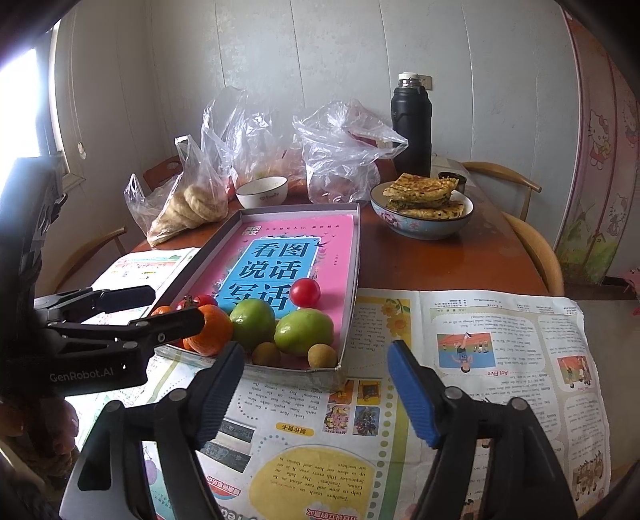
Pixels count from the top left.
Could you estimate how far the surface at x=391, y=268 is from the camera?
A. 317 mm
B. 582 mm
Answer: A. 317 mm
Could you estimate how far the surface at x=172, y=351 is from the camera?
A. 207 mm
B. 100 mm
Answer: A. 207 mm
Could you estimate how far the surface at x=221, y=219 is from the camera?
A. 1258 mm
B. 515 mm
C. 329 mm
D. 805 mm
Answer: B. 515 mm
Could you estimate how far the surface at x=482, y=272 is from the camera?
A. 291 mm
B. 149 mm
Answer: A. 291 mm
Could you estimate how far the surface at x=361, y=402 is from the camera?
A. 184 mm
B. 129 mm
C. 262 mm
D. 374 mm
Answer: A. 184 mm
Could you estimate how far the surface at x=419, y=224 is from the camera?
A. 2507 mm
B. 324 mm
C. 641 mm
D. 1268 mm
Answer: B. 324 mm
